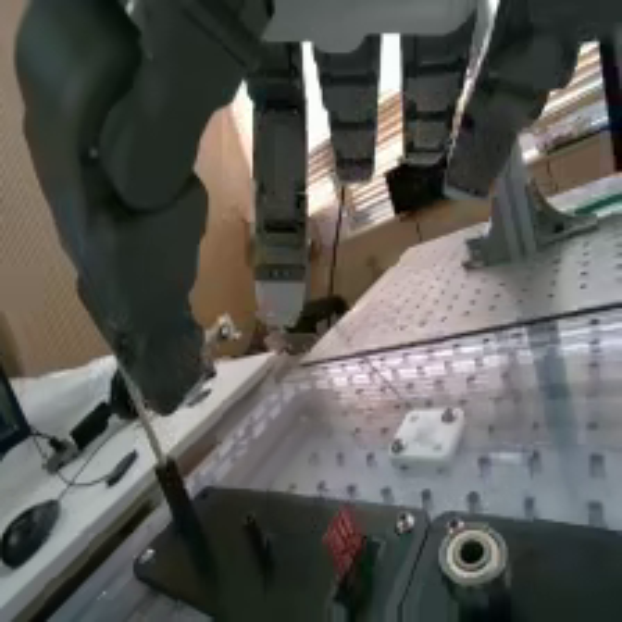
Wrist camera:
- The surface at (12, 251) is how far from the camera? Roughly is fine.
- Around 2050mm.
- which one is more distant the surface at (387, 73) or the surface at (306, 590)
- The surface at (387, 73).
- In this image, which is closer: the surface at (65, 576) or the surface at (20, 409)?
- The surface at (65, 576).
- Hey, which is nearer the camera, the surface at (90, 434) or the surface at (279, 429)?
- The surface at (279, 429).
